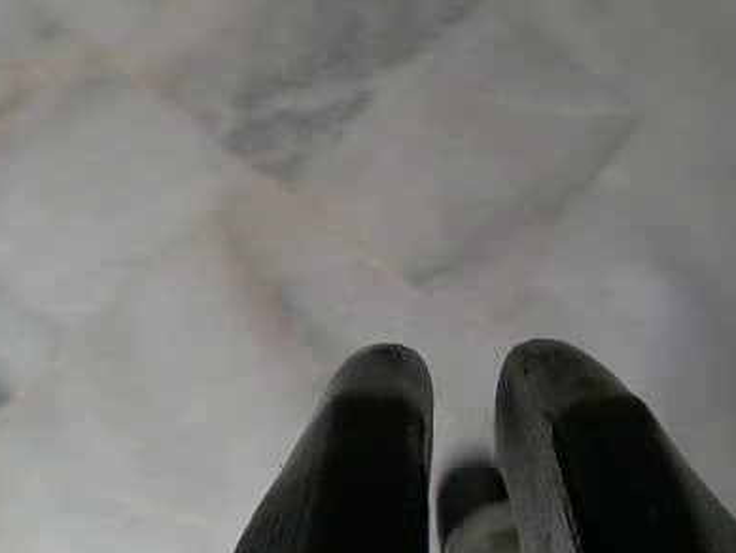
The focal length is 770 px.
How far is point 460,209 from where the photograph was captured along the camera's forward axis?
68.8 centimetres

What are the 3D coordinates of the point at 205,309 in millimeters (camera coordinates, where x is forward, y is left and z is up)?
(712, 149, -31)

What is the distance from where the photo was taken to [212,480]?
2.265 ft

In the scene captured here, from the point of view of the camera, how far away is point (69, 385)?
2.370ft

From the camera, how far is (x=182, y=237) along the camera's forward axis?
2.389 ft

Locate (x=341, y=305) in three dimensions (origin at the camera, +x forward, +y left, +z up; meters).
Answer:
(0.692, 0.023, -0.027)

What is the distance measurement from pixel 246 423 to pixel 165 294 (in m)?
0.143

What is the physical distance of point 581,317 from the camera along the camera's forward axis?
2.175ft

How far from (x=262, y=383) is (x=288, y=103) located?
26.2 centimetres

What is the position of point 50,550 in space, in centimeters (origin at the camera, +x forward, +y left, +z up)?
(70.2, 29.1, -25.1)

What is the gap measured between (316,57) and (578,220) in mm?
288

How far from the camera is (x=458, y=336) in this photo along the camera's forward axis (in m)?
0.674

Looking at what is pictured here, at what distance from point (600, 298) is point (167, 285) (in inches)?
15.56

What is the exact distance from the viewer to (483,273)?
26.69 inches

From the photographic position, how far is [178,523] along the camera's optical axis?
690 mm

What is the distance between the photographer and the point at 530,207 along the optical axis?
0.682 m

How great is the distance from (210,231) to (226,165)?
0.064 metres

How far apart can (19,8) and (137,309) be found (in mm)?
363
